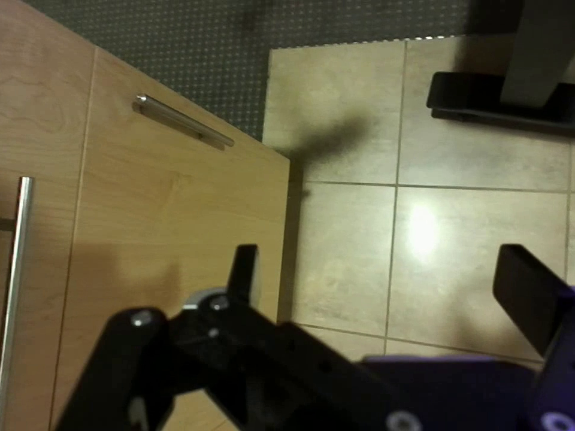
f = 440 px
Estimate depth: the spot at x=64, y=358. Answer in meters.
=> 0.438 metres
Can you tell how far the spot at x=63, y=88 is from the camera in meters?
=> 0.417 metres
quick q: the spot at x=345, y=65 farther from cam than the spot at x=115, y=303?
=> yes
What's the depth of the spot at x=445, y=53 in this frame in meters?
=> 0.997 metres
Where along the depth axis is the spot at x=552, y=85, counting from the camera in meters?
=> 0.752 metres
